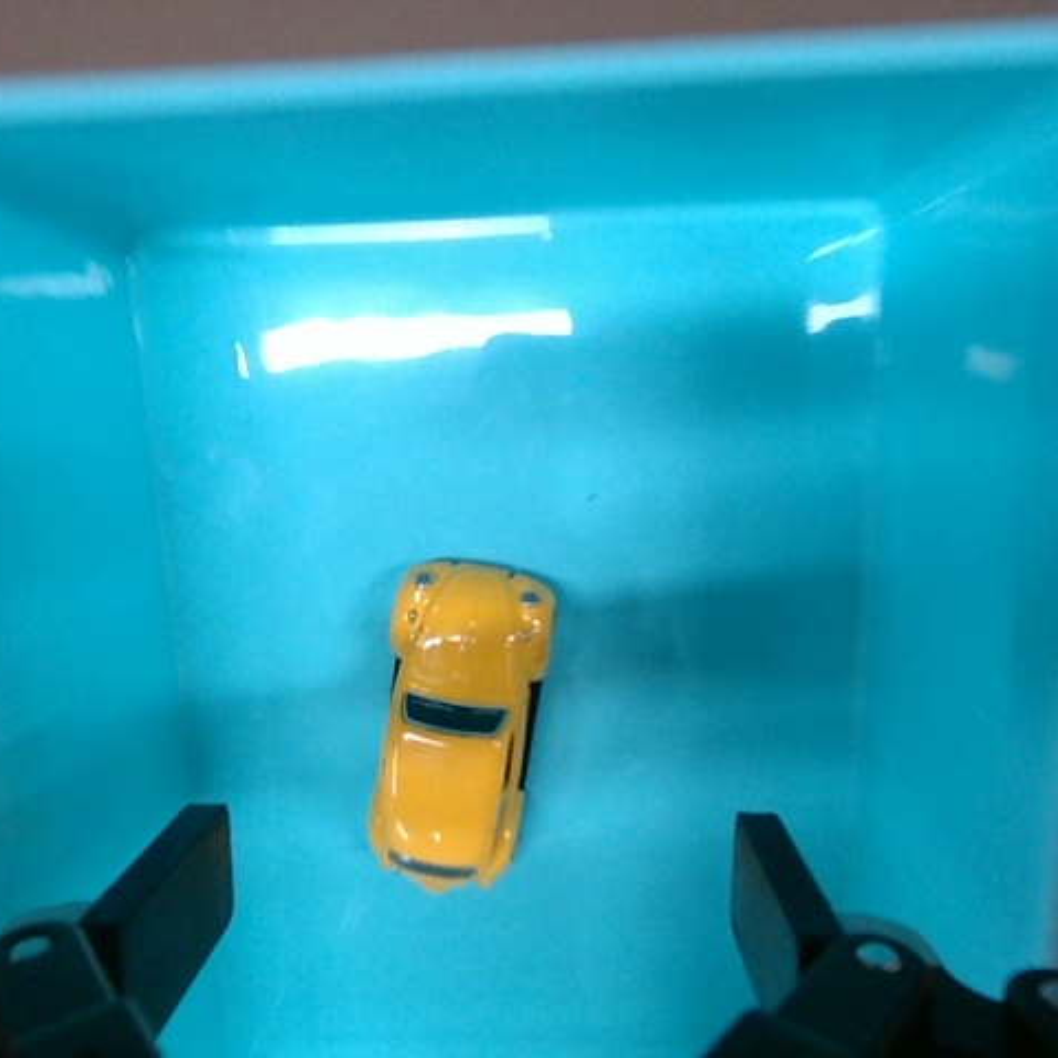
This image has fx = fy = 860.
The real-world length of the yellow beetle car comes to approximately 4 in.
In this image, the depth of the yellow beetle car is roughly 10 in.
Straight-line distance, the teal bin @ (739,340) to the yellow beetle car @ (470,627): 4 in.
